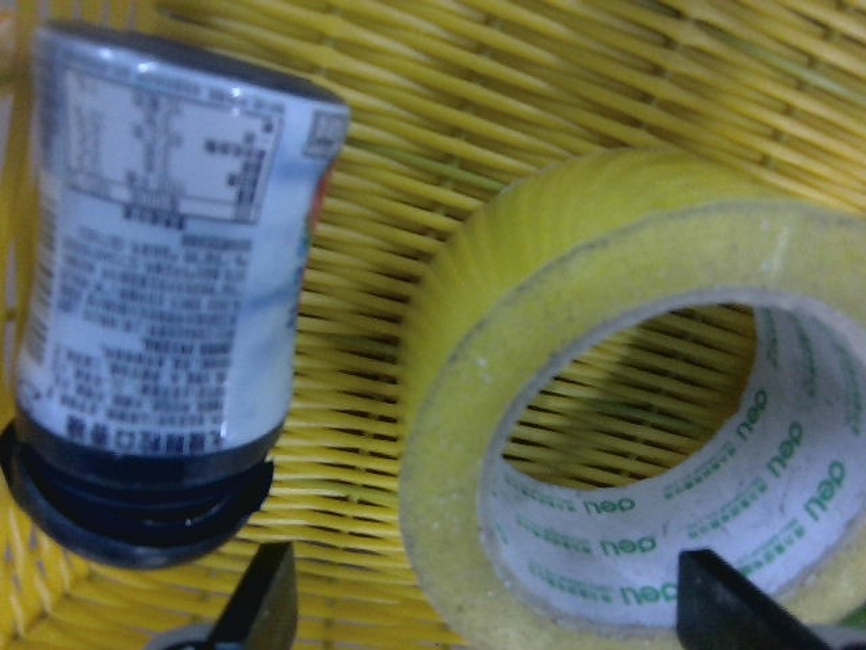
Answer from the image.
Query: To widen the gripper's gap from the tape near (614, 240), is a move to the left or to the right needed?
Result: Left.
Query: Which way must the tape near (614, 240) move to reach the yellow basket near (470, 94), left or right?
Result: Left.
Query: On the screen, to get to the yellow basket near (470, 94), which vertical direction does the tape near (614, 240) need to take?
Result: Up.
